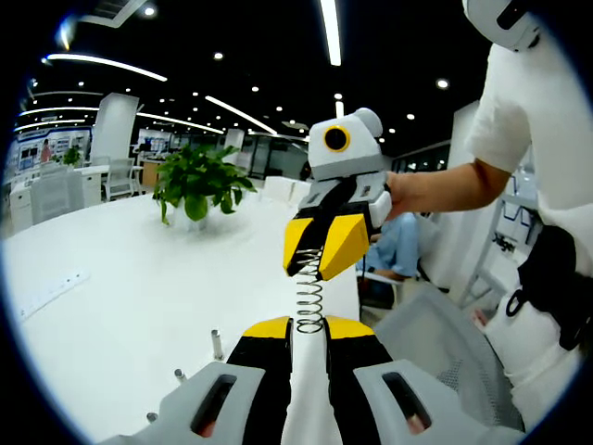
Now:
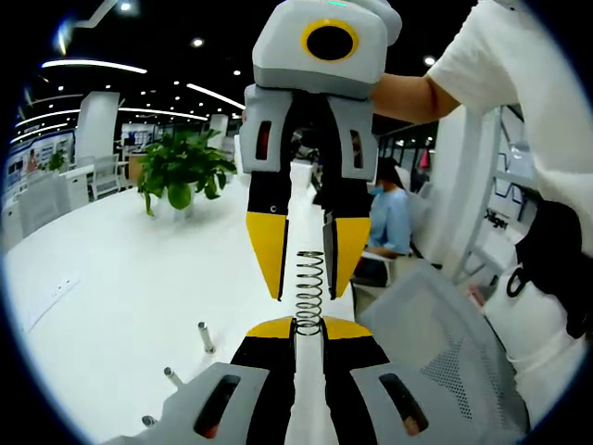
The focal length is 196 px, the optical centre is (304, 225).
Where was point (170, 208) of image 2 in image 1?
[186, 218]
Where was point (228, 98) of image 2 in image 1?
[245, 113]
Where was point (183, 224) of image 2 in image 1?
[198, 235]
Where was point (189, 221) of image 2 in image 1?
[203, 232]
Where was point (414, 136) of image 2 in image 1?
[426, 159]
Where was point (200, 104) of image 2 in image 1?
[217, 117]
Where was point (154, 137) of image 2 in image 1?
[170, 146]
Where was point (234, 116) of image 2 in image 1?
[250, 132]
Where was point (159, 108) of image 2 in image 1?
[177, 118]
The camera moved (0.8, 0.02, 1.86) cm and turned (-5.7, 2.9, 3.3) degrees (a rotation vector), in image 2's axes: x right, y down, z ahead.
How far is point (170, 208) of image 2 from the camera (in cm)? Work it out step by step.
In image 1: (186, 218)
Lens distortion: too large to triangulate
Estimated depth ≈ 53.9 cm
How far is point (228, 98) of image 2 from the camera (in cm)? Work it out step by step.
In image 1: (245, 113)
Lens distortion: too large to triangulate
Estimated depth ≈ 461.5 cm
